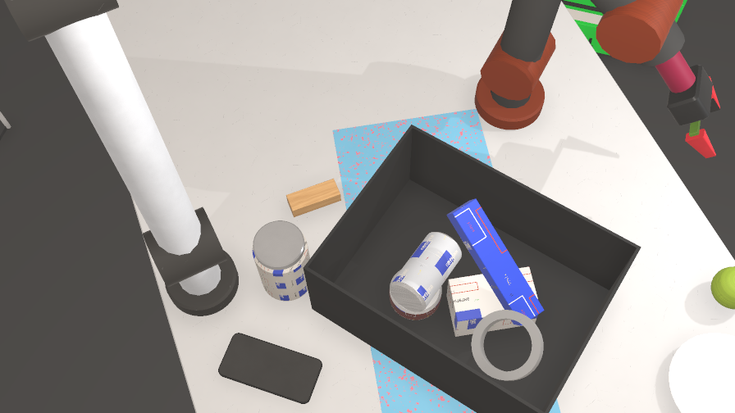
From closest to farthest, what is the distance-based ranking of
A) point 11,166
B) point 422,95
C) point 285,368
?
point 285,368 < point 422,95 < point 11,166

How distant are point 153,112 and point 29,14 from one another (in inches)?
29.53

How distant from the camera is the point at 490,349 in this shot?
1315 mm

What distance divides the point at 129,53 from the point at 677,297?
110.9 centimetres

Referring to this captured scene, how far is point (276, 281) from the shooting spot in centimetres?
128.4

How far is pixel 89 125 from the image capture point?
93.04 inches

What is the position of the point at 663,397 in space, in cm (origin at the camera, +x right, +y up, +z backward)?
(46.1, -29.8, -127.8)

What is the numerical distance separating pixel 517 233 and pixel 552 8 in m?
0.374

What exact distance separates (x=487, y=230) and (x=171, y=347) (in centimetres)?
111.0

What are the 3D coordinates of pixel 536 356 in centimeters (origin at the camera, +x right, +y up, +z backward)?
(24.1, -21.5, -117.0)

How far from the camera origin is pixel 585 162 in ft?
4.850

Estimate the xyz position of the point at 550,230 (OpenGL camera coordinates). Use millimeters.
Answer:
(294, -39, -1317)

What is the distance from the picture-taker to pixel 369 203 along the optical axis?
1.320m

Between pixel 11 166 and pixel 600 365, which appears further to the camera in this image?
pixel 11 166

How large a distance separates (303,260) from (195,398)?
0.914ft

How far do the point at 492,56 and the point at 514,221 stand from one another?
282 millimetres

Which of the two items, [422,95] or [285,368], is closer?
[285,368]

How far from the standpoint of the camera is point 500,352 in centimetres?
131.2

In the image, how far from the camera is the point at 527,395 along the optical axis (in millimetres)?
1280

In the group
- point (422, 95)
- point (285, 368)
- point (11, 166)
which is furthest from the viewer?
point (11, 166)

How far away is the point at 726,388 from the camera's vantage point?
4.197 feet

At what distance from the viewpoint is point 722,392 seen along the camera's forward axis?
127.6 centimetres

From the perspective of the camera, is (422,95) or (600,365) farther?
(422,95)
